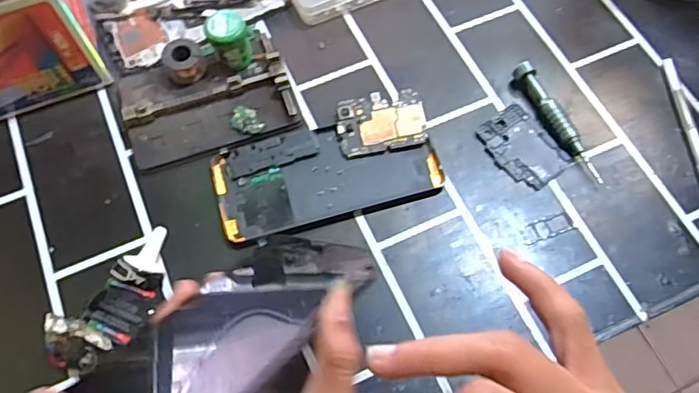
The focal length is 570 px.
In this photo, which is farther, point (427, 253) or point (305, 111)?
point (305, 111)

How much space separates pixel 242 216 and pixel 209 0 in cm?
21.0

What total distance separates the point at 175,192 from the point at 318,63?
0.157 meters

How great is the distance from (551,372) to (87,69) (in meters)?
0.406

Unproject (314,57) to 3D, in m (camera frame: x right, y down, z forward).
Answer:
(-0.028, -0.115, 0.480)

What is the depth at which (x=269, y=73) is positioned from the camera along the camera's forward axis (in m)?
0.450

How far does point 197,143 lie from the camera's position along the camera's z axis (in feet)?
1.438

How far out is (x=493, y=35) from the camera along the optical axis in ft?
1.597

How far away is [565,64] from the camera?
1.538 feet

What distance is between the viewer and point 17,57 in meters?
0.418

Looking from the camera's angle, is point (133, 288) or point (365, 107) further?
point (365, 107)

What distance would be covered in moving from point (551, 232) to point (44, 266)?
0.356 metres

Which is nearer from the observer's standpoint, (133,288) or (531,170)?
(133,288)

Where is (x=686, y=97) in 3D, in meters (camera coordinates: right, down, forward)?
(0.266, -0.078, 0.444)

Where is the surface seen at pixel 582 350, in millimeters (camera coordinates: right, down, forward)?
(85, 56, 205)

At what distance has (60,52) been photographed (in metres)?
0.426

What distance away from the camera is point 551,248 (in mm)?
397

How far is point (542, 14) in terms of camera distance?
49.0cm

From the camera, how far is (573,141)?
0.423 meters

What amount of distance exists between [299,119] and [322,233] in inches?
3.79

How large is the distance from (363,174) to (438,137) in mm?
64
